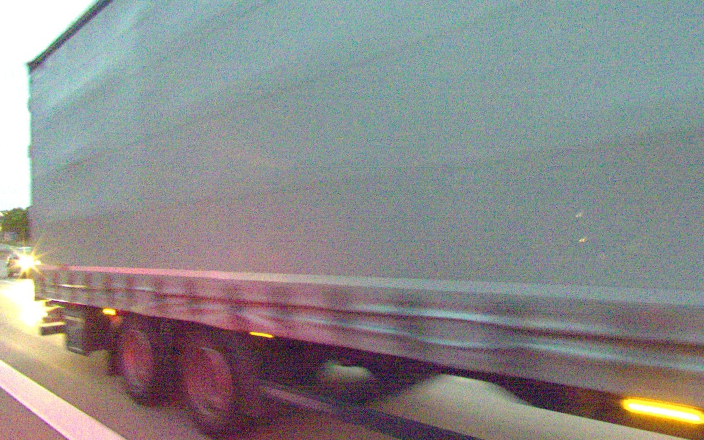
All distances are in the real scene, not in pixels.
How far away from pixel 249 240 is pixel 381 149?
122 centimetres

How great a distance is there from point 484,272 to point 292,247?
138cm

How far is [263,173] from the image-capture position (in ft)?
10.6

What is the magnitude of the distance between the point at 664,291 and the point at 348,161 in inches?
65.1

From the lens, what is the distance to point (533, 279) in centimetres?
186

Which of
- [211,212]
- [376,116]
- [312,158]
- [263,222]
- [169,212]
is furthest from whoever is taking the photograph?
[169,212]

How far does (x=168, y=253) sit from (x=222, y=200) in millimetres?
891

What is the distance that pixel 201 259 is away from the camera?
12.6ft

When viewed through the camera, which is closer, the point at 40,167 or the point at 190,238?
the point at 190,238

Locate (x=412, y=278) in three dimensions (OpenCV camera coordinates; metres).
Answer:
(0.28, 0.26, 2.28)

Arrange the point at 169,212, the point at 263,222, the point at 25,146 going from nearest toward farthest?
the point at 263,222
the point at 169,212
the point at 25,146

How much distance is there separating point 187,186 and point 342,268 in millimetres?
1934

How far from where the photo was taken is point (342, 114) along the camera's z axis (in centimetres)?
277

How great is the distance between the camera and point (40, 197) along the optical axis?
6.65 m

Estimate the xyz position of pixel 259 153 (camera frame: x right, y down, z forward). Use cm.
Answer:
(-59, -41, 326)

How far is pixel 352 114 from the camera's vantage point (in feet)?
8.87

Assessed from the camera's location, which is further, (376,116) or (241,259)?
(241,259)

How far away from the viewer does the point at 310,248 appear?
9.70 feet

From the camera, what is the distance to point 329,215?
2.84 m

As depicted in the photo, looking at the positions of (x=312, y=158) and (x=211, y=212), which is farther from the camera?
(x=211, y=212)

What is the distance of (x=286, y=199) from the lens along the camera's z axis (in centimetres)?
312

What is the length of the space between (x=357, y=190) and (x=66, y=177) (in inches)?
182

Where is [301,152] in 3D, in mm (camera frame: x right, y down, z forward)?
(-293, -390, 2986)
